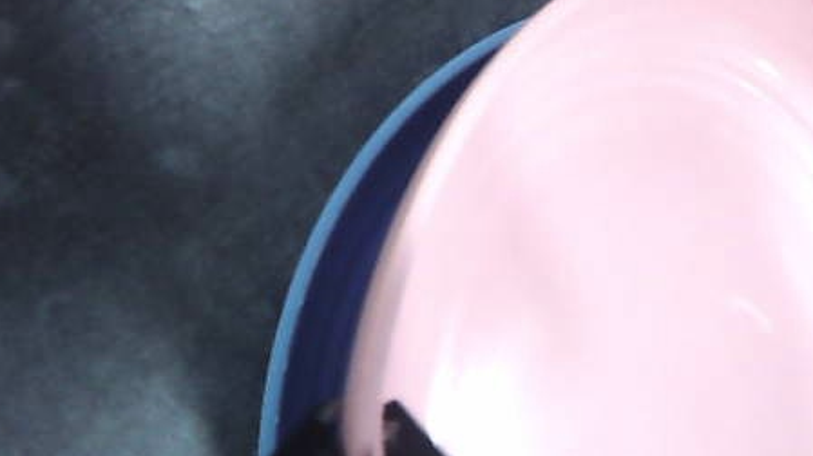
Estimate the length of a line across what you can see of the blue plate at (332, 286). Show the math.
Actual size ≈ 9.5 cm
Edge pixels: (259, 445), (450, 59)
Size in the image = √((450 − 259)² + (445 − 59)²) = 431 px
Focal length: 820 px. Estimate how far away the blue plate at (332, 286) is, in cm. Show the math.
Distance = focal length × actual size / size in the image = 820 × 9.5 / 431 = 18.1 cm
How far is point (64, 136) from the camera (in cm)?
17.1
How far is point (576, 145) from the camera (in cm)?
15.6
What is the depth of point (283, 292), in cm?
18.1
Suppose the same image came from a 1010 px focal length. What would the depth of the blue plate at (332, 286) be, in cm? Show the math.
Distance = focal length × actual size / size in the image = 1010 × 9.5 / 431 = 22.3 cm
